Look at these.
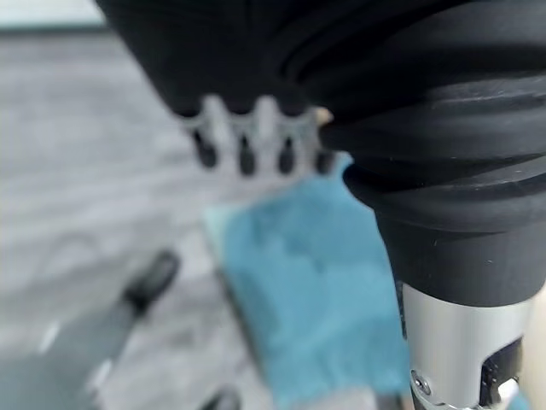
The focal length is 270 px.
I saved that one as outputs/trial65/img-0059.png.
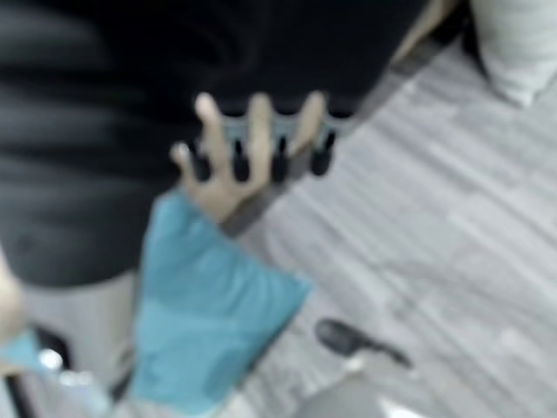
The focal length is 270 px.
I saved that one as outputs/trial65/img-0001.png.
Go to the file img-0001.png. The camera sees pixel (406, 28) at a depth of 68 mm.
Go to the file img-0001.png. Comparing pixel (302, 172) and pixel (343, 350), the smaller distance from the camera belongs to pixel (343, 350).
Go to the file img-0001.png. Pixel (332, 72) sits 77 mm from the camera.
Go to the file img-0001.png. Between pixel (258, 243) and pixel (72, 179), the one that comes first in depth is pixel (72, 179).
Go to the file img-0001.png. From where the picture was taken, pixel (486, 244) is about 580 mm away.
